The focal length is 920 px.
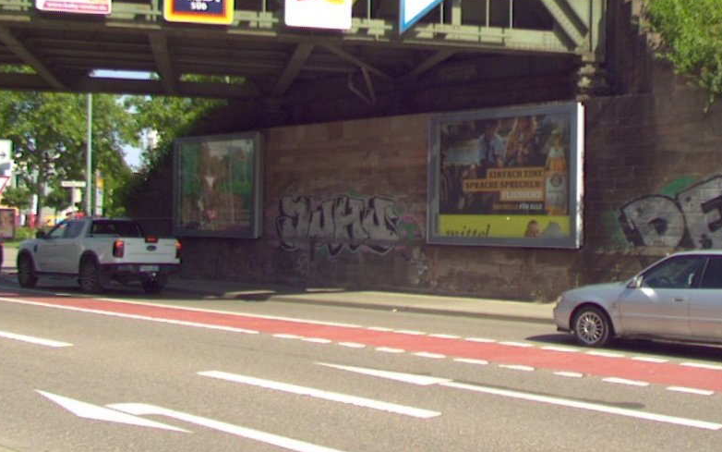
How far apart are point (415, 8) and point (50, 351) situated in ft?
31.0

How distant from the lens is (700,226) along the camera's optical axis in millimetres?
16356

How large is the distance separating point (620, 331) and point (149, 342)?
257 inches

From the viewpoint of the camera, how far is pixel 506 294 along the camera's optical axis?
63.2 feet

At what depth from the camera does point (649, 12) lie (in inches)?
696

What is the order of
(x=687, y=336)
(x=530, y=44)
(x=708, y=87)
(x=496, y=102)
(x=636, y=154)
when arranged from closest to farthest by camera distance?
(x=687, y=336), (x=708, y=87), (x=636, y=154), (x=530, y=44), (x=496, y=102)

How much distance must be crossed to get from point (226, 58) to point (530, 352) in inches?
477

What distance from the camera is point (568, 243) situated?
17.9 m

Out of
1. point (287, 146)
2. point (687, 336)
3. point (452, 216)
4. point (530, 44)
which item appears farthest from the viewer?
point (287, 146)

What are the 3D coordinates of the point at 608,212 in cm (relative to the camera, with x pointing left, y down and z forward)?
(-483, -25, 1765)

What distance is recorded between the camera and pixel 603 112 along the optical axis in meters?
17.7

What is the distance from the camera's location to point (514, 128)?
18.9 metres

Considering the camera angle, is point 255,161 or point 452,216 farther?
point 255,161

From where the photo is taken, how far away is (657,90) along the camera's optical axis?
1687 cm

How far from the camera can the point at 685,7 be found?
17.5m

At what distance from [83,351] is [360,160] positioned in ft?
38.4

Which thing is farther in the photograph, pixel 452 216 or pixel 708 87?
pixel 452 216

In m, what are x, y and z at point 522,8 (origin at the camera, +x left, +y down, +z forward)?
(-3.45, -4.50, 19.36)

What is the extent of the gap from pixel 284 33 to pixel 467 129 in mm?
4588

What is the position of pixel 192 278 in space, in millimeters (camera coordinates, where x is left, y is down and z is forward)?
(4849, 1462, 27201)

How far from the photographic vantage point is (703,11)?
17233 millimetres

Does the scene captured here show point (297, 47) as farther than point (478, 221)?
No

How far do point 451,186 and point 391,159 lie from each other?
2.17 m
